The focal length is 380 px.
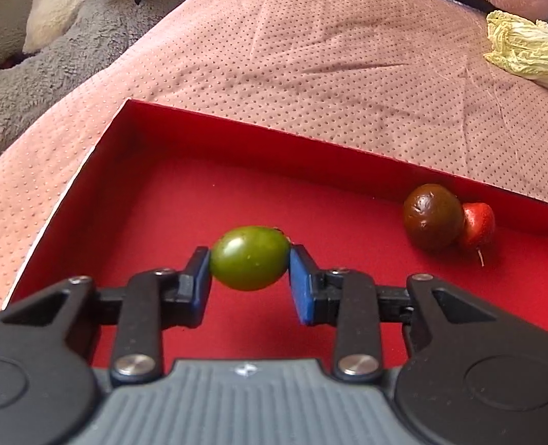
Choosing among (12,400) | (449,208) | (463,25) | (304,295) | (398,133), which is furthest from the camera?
(463,25)

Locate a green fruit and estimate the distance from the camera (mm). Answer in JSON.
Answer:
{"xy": [250, 265], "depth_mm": 143}

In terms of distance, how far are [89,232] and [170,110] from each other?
0.276 feet

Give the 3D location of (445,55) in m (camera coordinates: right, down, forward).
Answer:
(0.188, -0.171, 0.352)

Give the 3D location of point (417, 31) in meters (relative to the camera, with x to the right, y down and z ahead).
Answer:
(0.168, -0.210, 0.374)

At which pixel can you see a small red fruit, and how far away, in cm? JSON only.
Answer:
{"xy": [479, 216], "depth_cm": 21.6}

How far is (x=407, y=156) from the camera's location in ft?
0.888

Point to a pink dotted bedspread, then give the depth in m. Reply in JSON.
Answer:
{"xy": [319, 51], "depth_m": 0.308}

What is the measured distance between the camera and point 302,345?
184 mm

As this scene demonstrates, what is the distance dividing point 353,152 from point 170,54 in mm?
176

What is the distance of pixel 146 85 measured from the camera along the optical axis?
0.859 feet

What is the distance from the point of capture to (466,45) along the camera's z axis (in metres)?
0.379

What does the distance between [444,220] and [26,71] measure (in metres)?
0.687

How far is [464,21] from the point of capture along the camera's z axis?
400 mm

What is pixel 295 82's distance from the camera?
28.3cm

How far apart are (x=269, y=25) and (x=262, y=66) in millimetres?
63

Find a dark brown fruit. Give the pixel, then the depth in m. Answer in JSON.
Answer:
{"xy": [432, 216], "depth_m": 0.204}

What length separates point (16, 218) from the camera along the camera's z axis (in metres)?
0.198

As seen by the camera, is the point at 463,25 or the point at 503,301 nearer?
the point at 503,301

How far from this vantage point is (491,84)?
33.8 centimetres

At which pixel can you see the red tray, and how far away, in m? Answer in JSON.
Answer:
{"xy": [293, 153], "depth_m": 0.223}

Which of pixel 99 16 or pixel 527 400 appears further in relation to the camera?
pixel 99 16
